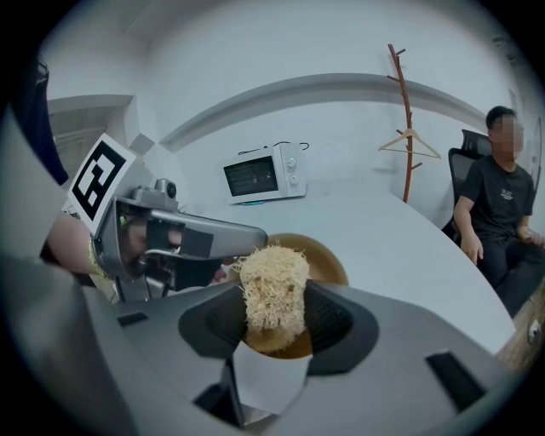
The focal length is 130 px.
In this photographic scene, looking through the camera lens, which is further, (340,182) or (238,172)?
(340,182)

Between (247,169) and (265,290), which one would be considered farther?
(247,169)

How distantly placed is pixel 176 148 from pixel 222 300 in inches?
66.52

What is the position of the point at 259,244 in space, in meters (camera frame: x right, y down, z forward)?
(-0.017, 0.028, 0.129)

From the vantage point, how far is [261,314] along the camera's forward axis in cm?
8.2

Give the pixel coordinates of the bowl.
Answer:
(327, 255)

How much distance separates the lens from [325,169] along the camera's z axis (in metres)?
0.971

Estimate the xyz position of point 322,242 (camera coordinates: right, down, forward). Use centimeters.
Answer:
(11.4, 6.1, 30.4)

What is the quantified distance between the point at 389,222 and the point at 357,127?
896mm

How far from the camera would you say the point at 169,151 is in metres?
1.127

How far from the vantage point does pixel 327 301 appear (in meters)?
0.065

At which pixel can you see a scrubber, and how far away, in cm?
(272,285), 8.7 cm

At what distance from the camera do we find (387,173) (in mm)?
863

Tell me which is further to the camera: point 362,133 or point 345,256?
point 362,133

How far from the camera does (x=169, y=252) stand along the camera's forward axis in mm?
84

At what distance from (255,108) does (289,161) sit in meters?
0.743

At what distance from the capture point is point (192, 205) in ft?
4.585

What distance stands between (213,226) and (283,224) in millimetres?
337

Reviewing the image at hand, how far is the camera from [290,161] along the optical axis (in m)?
0.518
